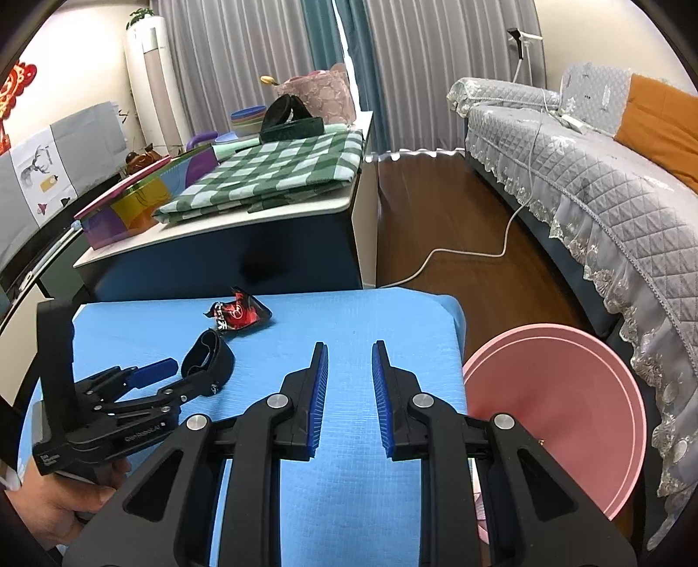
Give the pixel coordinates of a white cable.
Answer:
(458, 253)

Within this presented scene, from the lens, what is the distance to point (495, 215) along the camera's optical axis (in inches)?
37.83

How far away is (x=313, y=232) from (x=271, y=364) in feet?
0.428

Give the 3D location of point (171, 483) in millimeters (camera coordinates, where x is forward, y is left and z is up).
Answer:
(43, 46, -51)

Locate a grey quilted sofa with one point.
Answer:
(610, 196)

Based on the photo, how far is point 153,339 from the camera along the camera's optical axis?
279 mm

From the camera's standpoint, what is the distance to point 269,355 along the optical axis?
0.242 metres

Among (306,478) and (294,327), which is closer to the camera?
(306,478)

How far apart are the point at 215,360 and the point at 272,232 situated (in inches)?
5.25

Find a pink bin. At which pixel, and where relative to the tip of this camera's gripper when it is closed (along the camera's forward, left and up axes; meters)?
(562, 405), offset (0.130, -0.301, -0.132)

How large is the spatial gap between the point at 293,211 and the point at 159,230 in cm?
21.7

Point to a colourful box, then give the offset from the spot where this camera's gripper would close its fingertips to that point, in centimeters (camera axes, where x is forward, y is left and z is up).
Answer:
(126, 205), offset (14.9, 32.6, 15.6)

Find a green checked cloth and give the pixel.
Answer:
(270, 174)

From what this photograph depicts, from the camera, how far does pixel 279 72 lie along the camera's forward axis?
1.468 metres

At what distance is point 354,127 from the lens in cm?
63.7

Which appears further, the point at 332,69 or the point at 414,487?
the point at 332,69

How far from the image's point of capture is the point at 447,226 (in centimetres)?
94.6

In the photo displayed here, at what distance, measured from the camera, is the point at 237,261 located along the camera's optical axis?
28.2 centimetres

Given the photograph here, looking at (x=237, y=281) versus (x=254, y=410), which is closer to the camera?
(x=254, y=410)

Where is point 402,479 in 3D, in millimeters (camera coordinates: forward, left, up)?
(144, -36, -130)

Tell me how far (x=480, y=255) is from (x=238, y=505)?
0.880 m

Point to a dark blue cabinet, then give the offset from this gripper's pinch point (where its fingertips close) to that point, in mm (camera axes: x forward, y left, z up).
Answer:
[227,257], offset (149, 138, 69)

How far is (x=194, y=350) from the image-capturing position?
0.227m
